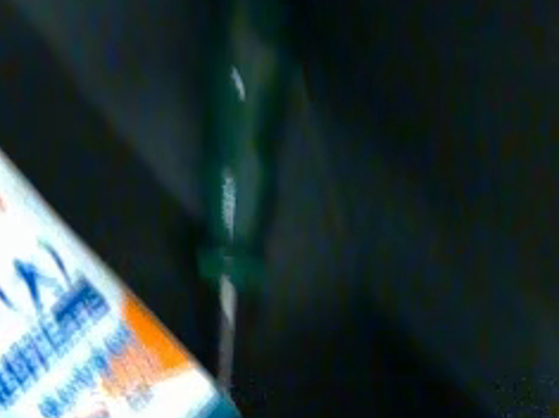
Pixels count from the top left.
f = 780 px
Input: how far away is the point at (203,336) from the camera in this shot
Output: 176 mm
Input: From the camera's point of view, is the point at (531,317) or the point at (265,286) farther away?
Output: The point at (265,286)
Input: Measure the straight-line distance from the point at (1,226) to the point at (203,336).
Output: 61 mm
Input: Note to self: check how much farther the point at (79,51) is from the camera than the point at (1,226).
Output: 27 mm
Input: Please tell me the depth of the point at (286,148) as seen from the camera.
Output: 182 mm
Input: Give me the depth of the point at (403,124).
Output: 155 mm
